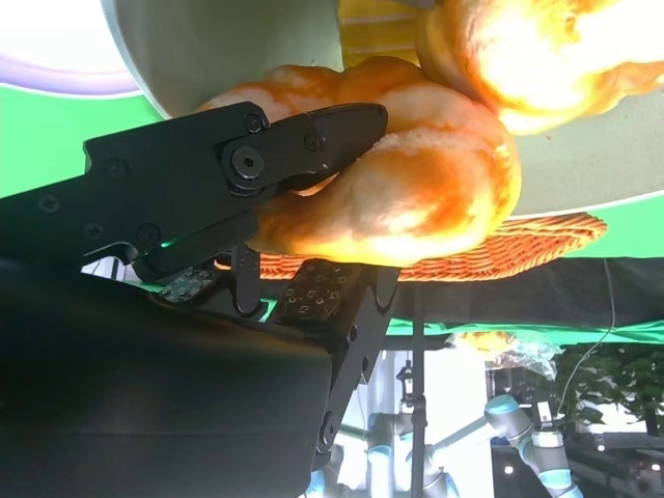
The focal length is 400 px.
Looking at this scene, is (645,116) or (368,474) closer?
(645,116)

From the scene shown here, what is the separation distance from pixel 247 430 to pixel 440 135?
0.08 metres

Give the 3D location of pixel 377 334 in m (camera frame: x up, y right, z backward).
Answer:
(-0.025, 0.012, -0.118)

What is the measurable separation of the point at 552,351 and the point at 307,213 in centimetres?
101.1

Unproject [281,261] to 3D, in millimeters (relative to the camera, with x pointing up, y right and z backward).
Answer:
(-14, -56, -406)

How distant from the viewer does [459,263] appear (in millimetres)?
416

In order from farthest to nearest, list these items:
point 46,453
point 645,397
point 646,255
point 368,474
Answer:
1. point 645,397
2. point 368,474
3. point 646,255
4. point 46,453

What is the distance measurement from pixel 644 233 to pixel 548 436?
0.76 metres

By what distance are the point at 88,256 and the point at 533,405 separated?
4.177ft

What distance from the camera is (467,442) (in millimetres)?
1544

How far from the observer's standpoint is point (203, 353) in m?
0.06

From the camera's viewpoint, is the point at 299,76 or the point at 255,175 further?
the point at 299,76

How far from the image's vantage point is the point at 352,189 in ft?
0.33

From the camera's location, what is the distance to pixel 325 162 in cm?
9.6

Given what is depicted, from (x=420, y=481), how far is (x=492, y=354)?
14.43 inches

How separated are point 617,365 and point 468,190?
4.71m

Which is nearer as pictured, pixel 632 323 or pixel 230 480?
pixel 230 480

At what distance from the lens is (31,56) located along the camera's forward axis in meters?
0.22

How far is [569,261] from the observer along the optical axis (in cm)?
92.7

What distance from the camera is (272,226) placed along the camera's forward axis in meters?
0.11

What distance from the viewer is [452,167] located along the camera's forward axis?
0.10 metres

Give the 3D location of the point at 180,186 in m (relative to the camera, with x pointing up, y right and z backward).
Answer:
(0.012, -0.030, -0.077)

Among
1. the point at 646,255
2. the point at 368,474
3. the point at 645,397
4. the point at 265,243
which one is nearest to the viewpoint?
the point at 265,243
